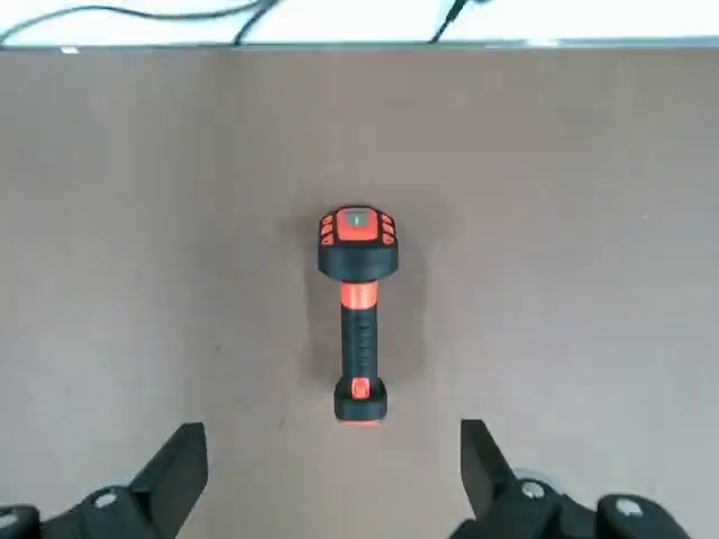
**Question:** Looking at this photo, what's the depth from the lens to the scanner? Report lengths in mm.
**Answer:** 376 millimeters.

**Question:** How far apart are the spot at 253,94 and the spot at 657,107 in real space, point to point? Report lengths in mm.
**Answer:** 407 millimeters.

